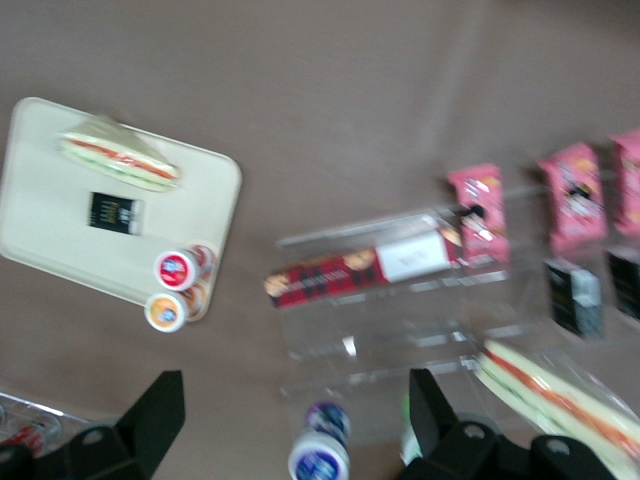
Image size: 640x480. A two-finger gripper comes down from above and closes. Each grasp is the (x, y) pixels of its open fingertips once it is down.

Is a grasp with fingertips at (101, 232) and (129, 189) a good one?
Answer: Yes

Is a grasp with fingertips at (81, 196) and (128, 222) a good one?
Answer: No

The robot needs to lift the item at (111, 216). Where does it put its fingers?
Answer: [[116, 235], [122, 189]]

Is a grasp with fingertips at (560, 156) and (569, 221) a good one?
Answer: No

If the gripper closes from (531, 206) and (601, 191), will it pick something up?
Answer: Yes

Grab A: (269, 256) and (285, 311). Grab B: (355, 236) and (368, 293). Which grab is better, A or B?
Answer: B

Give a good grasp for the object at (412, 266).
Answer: [[355, 240], [368, 289]]

